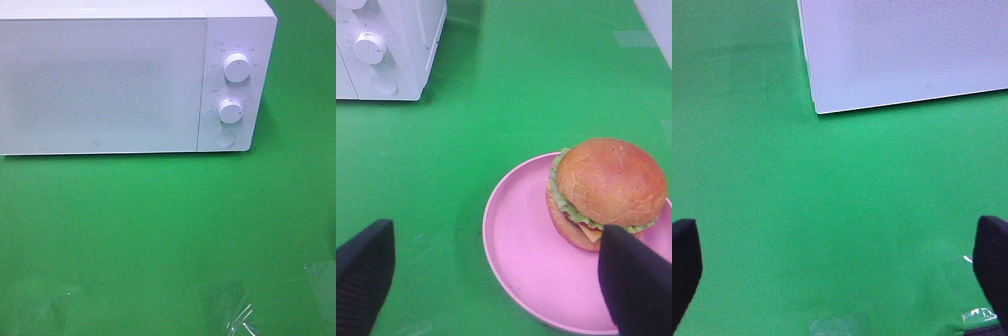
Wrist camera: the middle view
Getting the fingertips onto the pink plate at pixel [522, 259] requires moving 0.026 m to the right, 0.161 m down and 0.203 m forward.
